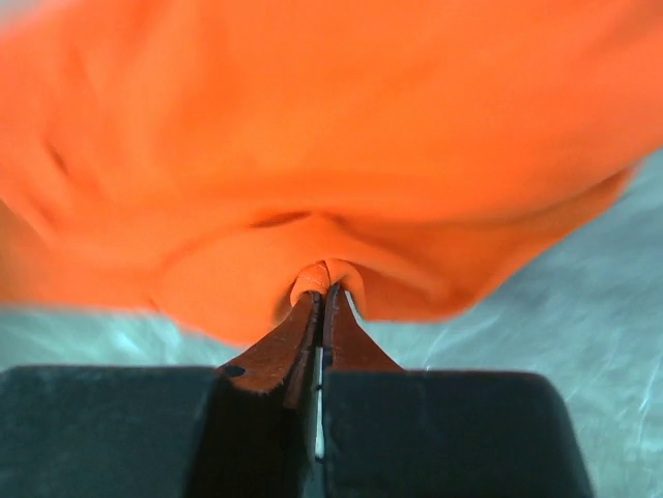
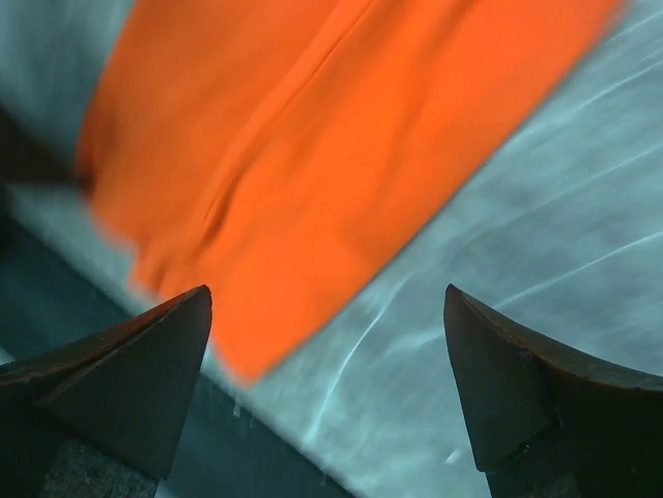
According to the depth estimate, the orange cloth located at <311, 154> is two hundred twenty-six millimetres from the camera.
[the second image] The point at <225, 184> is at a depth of two hundred forty-four millimetres.
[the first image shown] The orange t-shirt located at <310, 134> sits one hundred ninety-four millimetres from the camera.
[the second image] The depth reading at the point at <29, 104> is two hundred seventy millimetres.
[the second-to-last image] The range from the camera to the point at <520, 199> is one hundred seventy-eight millimetres.
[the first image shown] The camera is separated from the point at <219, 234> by two hundred nine millimetres.
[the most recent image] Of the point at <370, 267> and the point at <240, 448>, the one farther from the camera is the point at <240, 448>.
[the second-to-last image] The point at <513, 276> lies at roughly two hundred eight millimetres from the camera.
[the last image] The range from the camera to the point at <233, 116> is two hundred thirty-three millimetres.
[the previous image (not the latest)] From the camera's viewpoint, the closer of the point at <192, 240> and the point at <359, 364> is the point at <359, 364>.
